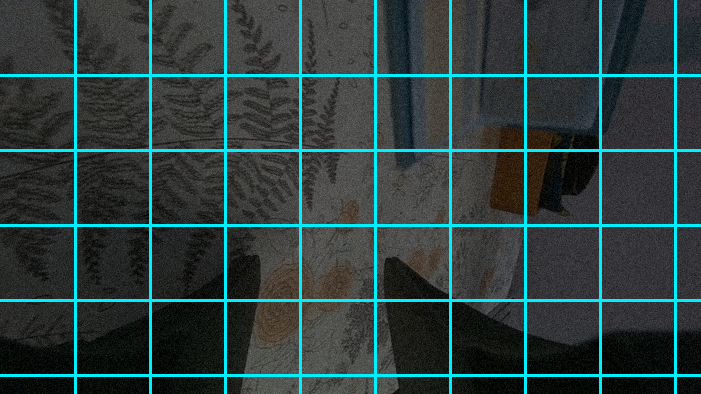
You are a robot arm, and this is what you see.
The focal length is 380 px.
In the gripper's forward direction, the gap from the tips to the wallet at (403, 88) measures 103 millimetres.
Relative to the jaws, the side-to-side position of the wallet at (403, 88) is 42 millimetres to the right.
